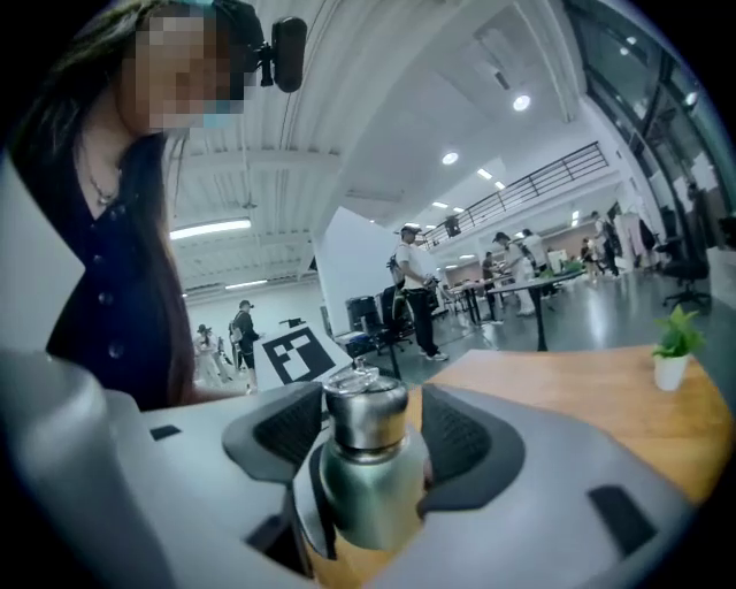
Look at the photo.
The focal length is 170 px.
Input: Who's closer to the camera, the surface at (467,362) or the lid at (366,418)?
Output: lid at (366,418)
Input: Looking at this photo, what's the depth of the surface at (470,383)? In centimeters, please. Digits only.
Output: 57.1
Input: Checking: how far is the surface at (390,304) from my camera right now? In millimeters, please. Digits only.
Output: 3001
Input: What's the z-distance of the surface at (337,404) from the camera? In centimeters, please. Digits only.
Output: 9.1
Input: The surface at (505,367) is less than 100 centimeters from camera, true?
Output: yes
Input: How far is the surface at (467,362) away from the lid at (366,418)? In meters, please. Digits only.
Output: 0.853
